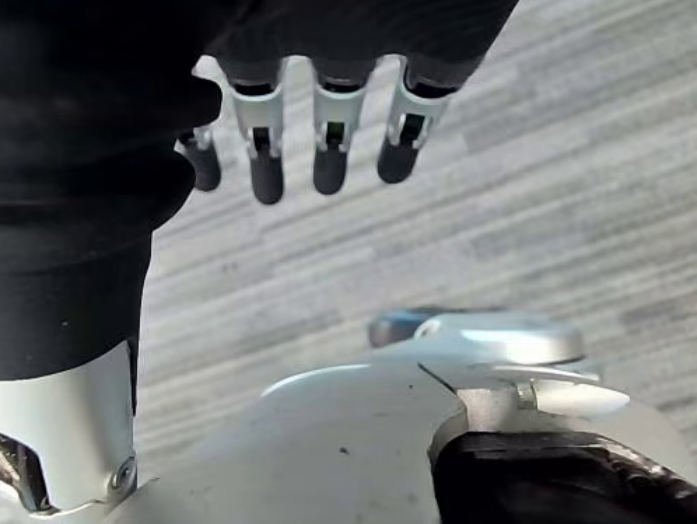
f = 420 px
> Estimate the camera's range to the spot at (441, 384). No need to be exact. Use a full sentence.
The spot at (441, 384) has a depth from the camera of 14 centimetres.
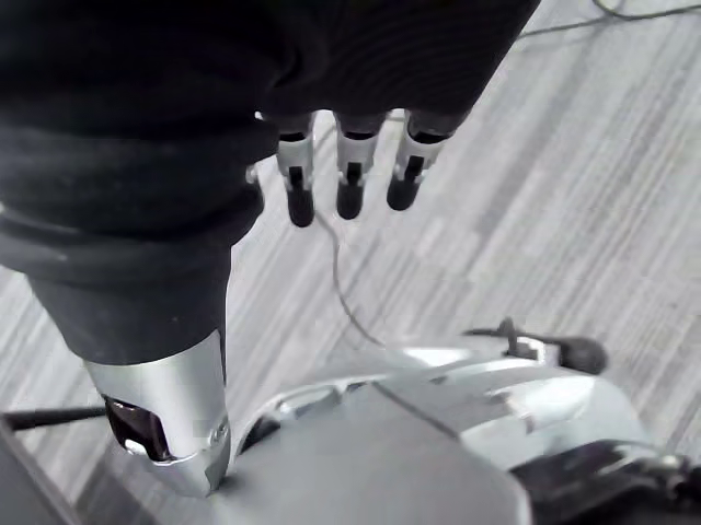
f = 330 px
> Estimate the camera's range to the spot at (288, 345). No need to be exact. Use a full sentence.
The spot at (288, 345) has a depth from the camera of 60 centimetres.
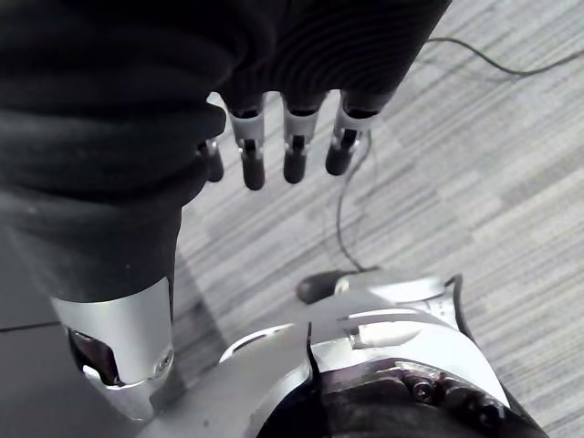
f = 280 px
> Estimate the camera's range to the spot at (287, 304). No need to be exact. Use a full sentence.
The spot at (287, 304) has a depth from the camera of 58 centimetres.
